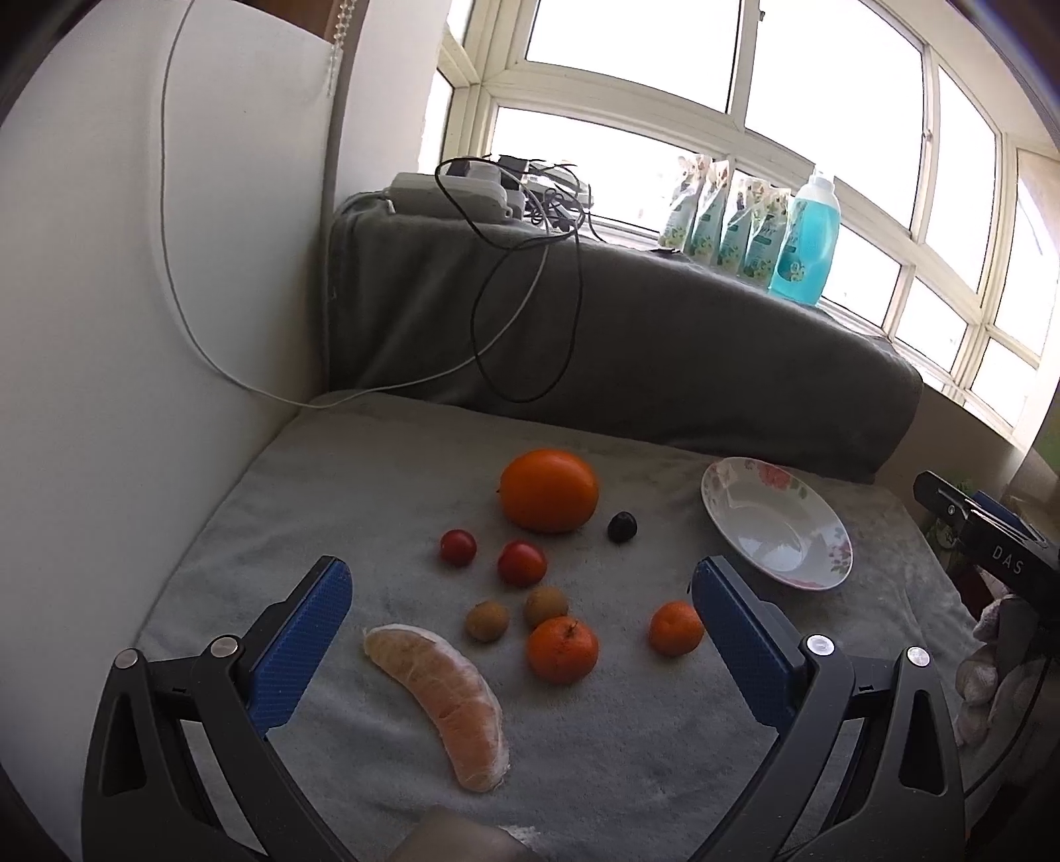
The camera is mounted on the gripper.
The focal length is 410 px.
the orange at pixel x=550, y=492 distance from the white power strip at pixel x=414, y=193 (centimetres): 33
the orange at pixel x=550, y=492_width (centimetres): 7
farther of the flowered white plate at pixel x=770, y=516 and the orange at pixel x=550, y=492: flowered white plate
